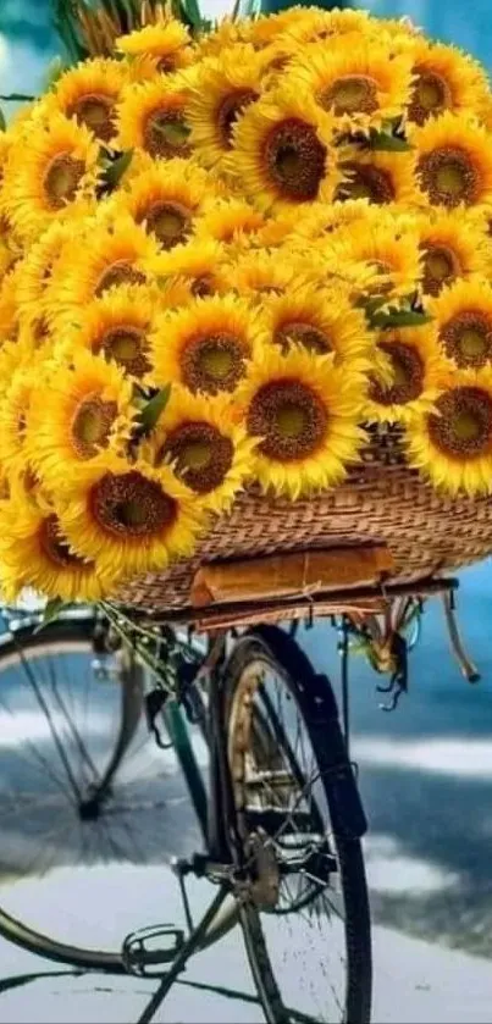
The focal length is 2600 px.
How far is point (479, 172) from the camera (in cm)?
362.2
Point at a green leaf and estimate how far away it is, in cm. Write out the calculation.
Location: (399, 319)
Opposite edges: (369, 321), (431, 316)
Span in pixels = sqrt((431 - 369)**2 + (321 - 316)**2) = 62 px
Actual span ~ 8.3 cm
Depth = focal length * actual span / span in pixels = 2600 * 8.3 / 62 = 348.1 cm
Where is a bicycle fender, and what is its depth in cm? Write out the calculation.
Location: (335, 760)
Opposite edges: (314, 676), (354, 837)
Span in pixels = sqrt((354 - 314)**2 + (837 - 676)**2) = 166 px
Actual span ~ 25.5 cm
Depth = focal length * actual span / span in pixels = 2600 * 25.5 / 166 = 399.4 cm
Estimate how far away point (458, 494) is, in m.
3.462
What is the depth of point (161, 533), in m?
3.398
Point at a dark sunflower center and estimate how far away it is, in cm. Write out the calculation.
Location: (131, 505)
Opposite edges: (90, 494), (175, 516)
Span in pixels = sqrt((175 - 90)**2 + (516 - 494)**2) = 88 px
Actual span ~ 11.4 cm
Depth = focal length * actual span / span in pixels = 2600 * 11.4 / 88 = 336.8 cm
